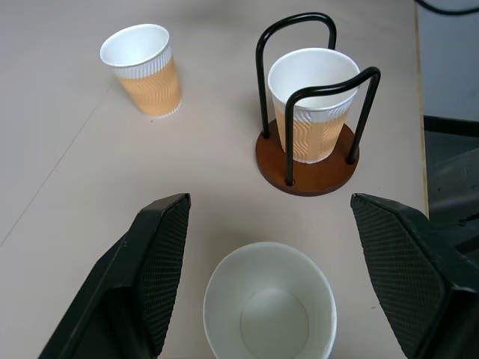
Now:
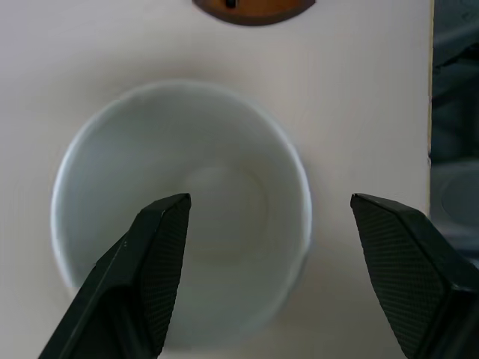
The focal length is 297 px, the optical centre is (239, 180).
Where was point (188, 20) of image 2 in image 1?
[257, 189]
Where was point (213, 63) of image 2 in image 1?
[271, 219]
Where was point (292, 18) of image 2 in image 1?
[325, 193]
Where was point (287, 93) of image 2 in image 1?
[321, 243]
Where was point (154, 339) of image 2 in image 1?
on the gripper
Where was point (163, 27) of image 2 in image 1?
[240, 192]
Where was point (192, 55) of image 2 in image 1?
[258, 212]
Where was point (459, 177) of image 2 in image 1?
out of view
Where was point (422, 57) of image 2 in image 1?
hidden
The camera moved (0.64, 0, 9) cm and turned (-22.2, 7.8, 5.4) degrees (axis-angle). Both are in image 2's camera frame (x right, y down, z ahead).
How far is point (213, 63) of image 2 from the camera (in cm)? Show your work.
Same point in image 1: (271, 219)
Lens distortion: small
With the camera's turn undone = (271, 219) rotated by (22.2, -7.8, -5.4) degrees = (228, 101)
Disparity in y = 101 - 63 = 38 px
Pixels from centre = 101 - 180 = -79 px
Depth = (focal length * move down - pixels from centre * move ahead) / disparity = (297 * 0 - (-79) * 9) / 38 = (0 - (-711)) / 38 = 711 / 38 = 18.7 cm
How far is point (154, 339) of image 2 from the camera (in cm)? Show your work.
Same point in image 1: it moves with the camera, so can't triangulate
Estimated depth ~ 6.6 cm
